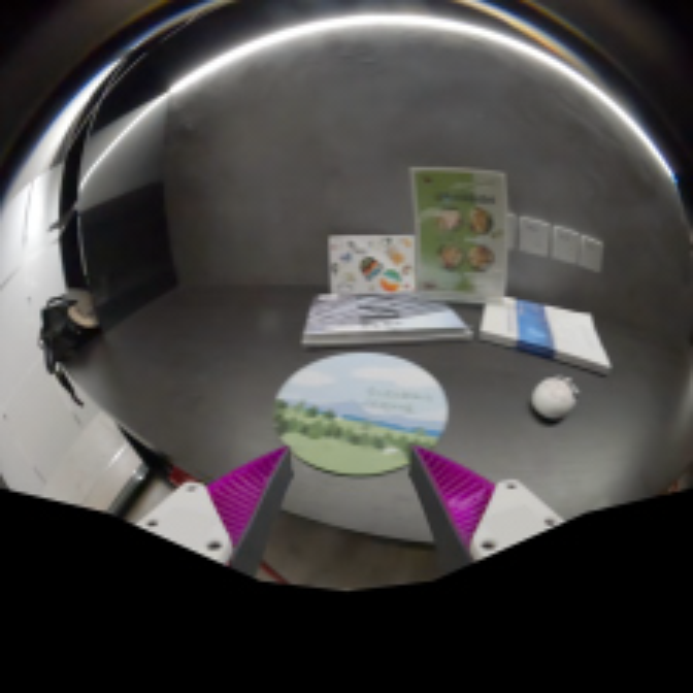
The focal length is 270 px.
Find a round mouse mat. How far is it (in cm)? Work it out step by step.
Pixel: (363, 413)
Endpoints: (276, 414), (447, 414)
Apparent size = 447 − 276 = 171 px
Actual size ≈ 21.0 cm
Distance from the camera = focal length × actual size ÷ apparent size = 270 × 21.0 ÷ 171 = 33.2 cm
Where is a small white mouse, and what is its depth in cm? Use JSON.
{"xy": [555, 397], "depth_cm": 26.6}
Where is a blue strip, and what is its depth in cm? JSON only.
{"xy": [546, 329], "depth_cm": 44.0}
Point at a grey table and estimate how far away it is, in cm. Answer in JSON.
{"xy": [187, 357], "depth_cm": 46.0}
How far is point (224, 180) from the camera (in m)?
0.672
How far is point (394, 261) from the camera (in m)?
0.643
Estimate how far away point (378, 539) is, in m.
0.194
